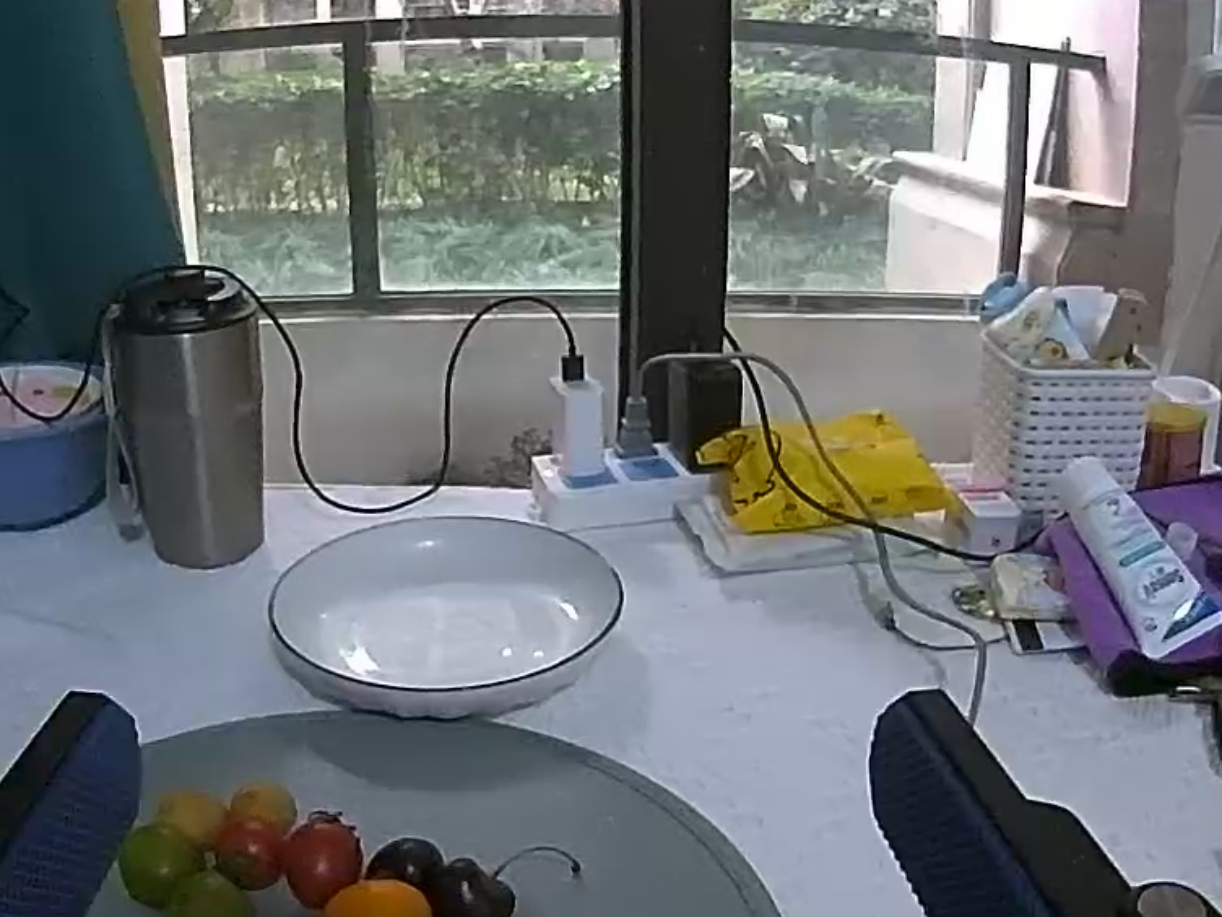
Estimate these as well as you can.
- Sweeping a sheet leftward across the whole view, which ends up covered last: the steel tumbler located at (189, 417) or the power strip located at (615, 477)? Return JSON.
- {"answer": "the steel tumbler"}
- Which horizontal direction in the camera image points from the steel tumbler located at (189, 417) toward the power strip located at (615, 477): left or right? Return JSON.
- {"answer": "right"}
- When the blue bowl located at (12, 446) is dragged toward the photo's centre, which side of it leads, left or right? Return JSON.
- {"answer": "right"}
